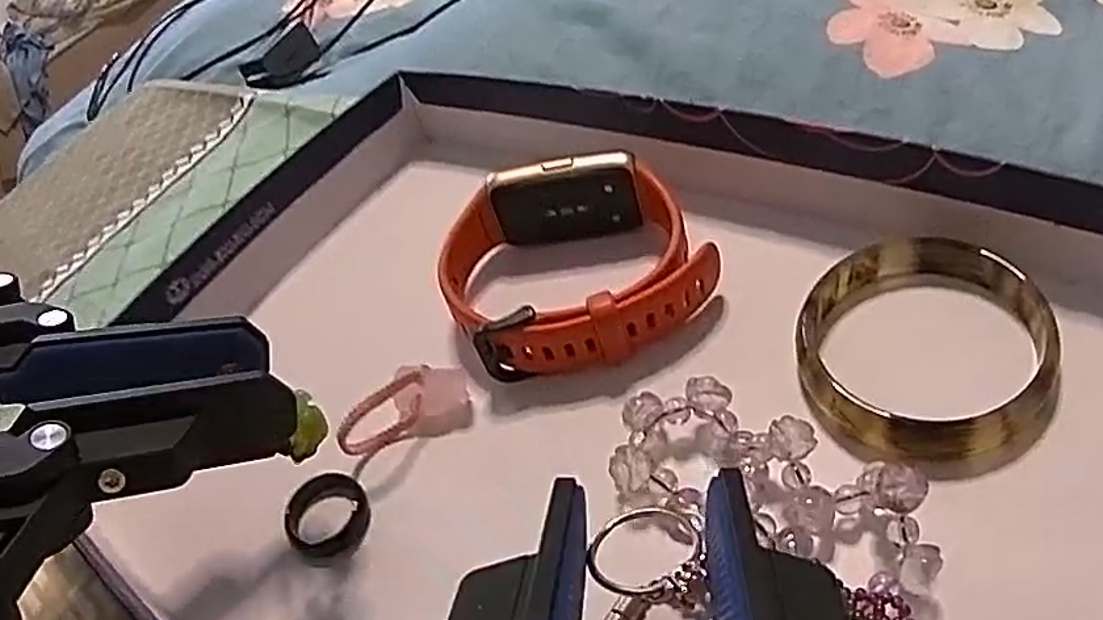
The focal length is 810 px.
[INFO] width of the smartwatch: 65 mm
